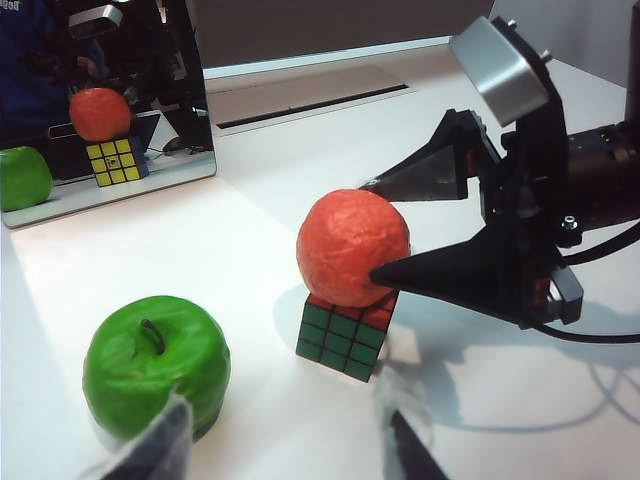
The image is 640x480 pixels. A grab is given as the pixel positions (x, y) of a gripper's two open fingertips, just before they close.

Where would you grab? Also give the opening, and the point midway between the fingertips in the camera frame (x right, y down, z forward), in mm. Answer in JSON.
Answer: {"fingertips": [[69, 386], [239, 349]], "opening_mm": 90, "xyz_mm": [-95, 71, 257]}

